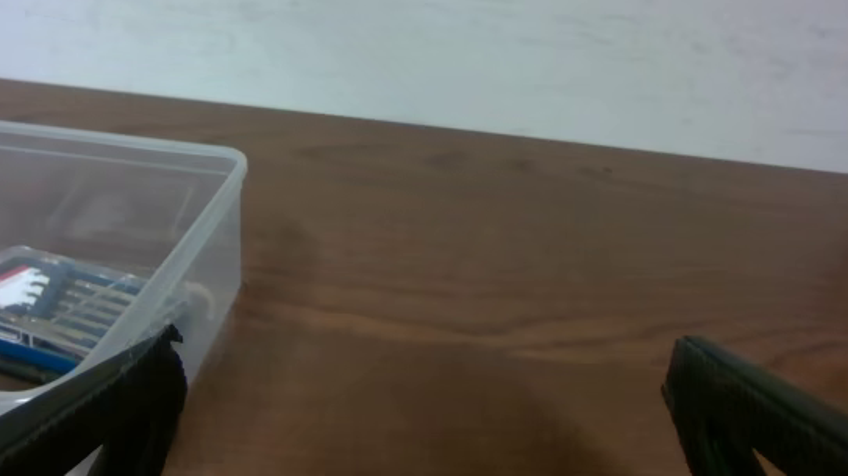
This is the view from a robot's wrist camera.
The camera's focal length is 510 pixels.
### Is the container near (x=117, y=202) on the left or right of the gripper as seen in the photo?
Confirmed: left.

### How far must I push the gripper forward so the fingertips line up with the container? [centimeters]
22.8 cm along the approach axis.

